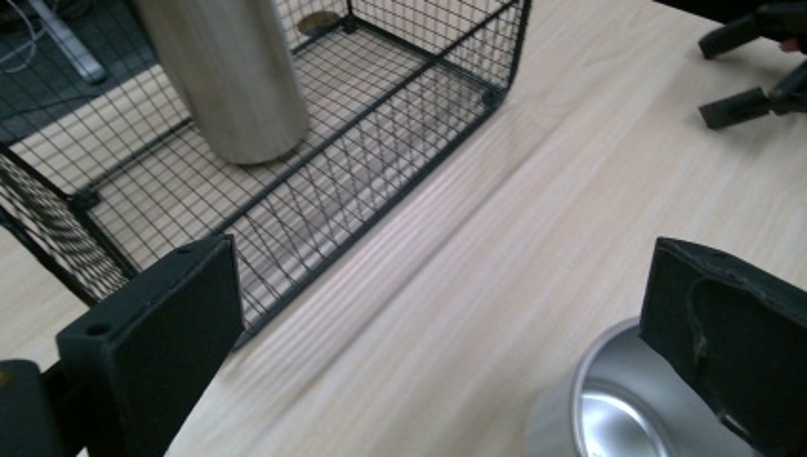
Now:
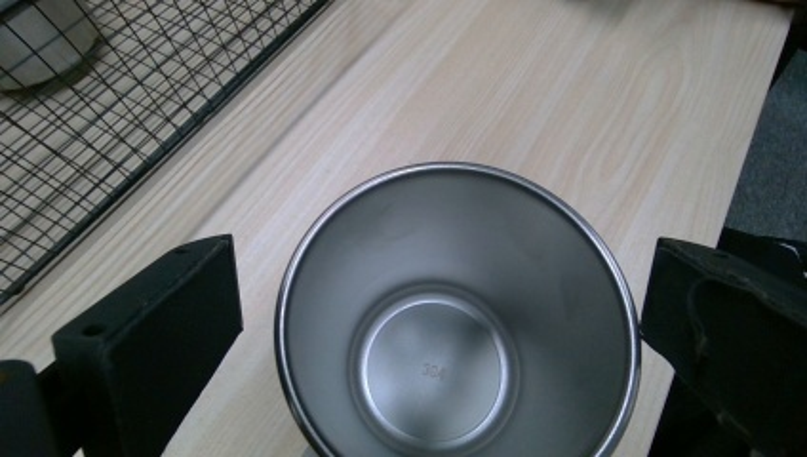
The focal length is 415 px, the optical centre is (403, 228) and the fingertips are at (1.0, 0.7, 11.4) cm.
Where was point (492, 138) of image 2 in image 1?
[641, 253]
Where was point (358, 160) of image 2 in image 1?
[525, 259]
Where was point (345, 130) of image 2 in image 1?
[511, 230]
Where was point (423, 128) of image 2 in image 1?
[579, 238]
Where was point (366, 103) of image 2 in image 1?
[529, 208]
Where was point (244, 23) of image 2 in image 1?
[425, 125]
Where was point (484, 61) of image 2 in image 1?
[631, 182]
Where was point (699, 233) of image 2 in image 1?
out of view
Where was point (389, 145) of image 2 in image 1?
[549, 249]
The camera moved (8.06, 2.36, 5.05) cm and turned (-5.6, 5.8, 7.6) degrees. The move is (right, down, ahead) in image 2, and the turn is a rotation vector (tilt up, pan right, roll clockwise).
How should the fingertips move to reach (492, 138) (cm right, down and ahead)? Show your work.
Same point in image 1: (641, 253)
Lens distortion: small
With the camera's turn undone = (641, 253) rotated by (5.6, -5.8, -7.6) degrees = (587, 185)
Parallax in x = 587 - 492 = 95 px
Pixels from centre = 587 - 403 = 184 px
Depth = (focal length × move right - pixels from centre × move ahead) / parallax = (415 × 8.06 - 184 × 5.05) / 95 = (3344.9 - 929.2) / 95 = 2415.7 / 95 = 25.4 cm
Right of the camera = (x - centre x) × depth / focal length = (492 - 403) × 25.4 / 415 = 5.4 cm
Down from the camera = (y - centre y) × depth / focal length = (138 - 228) × 25.4 / 415 = -5.5 cm
Offset = (right, down, depth) - fingertips = (5.4, -5.5, 25.4) - (1.0, 0.7, 11.4) = (4.4, -6.2, 14.0) cm
Between the fingers? no
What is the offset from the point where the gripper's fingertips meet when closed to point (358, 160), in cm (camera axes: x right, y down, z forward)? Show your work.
Same point in image 1: (525, 259)
Lens distortion: small
With the camera's turn undone = (525, 259) rotated by (5.6, -5.8, -7.6) degrees = (481, 205)
Parallax in x = 481 - 358 = 123 px
Pixels from centre = 481 - 403 = 78 px
Depth = (focal length × move right - pixels from centre × move ahead) / parallax = (415 × 8.06 - 78 × 5.05) / 123 = (3344.9 - 393.9) / 123 = 2951 / 123 = 24.0 cm
Right of the camera = (x - centre x) × depth / focal length = (358 - 403) × 24.0 / 415 = -2.6 cm
Down from the camera = (y - centre y) × depth / focal length = (160 - 228) × 24.0 / 415 = -3.9 cm
Offset = (right, down, depth) - fingertips = (-2.6, -3.9, 24.0) - (1.0, 0.7, 11.4) = (-3.6, -4.6, 12.6) cm
Between the fingers? no
